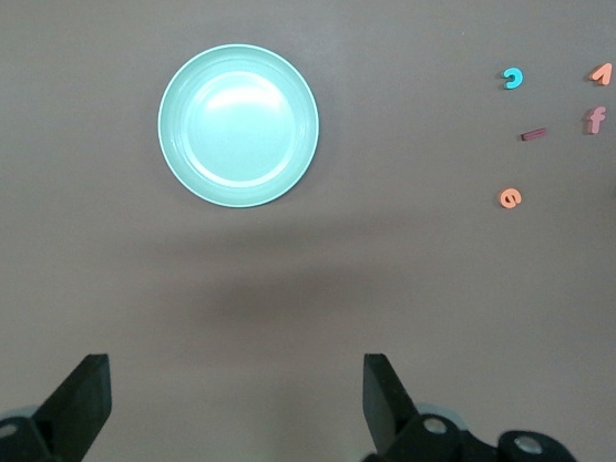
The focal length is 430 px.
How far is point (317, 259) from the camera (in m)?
0.57
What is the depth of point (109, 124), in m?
0.55
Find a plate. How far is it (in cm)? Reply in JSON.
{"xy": [237, 115], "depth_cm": 54.0}
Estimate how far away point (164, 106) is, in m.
0.52
